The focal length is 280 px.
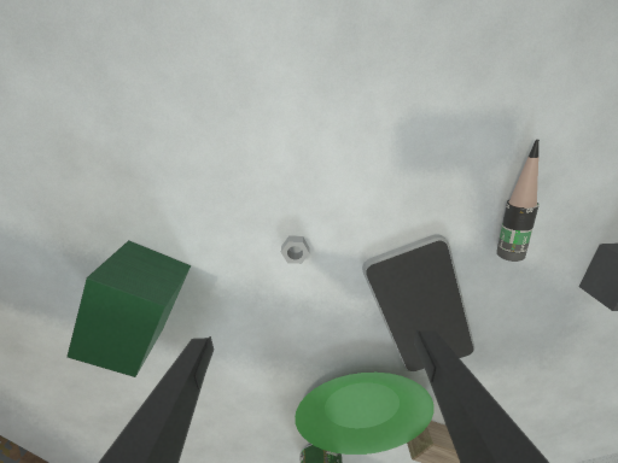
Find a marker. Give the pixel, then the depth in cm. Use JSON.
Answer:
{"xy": [520, 211], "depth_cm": 19.8}

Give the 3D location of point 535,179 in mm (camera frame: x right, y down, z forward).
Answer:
(152, -35, 190)

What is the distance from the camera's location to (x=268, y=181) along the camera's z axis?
20.2 centimetres

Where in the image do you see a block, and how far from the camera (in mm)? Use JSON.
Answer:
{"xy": [126, 308], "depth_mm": 189}

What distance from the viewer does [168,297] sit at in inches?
7.72

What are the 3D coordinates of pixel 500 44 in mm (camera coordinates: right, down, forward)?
(113, -111, 167)

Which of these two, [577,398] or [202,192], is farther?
[577,398]

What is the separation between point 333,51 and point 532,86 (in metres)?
0.127

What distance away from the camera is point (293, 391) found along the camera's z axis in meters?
0.310

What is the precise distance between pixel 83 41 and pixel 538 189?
31.2cm

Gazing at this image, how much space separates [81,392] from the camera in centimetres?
30.4

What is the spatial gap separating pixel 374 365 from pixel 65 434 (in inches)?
14.79

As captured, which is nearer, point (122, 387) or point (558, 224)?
point (558, 224)

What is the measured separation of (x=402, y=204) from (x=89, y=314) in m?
0.231

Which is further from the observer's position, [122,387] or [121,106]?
[122,387]

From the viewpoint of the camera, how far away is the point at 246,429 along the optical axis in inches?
13.47

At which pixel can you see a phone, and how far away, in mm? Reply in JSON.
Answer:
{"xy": [420, 297], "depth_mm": 243}

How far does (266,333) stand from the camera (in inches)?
10.62

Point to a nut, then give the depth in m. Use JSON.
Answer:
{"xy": [295, 256], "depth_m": 0.225}

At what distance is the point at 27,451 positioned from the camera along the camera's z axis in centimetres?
35.6

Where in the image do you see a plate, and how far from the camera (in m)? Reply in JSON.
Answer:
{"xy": [363, 412], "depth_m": 0.325}

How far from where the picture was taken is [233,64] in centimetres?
16.9
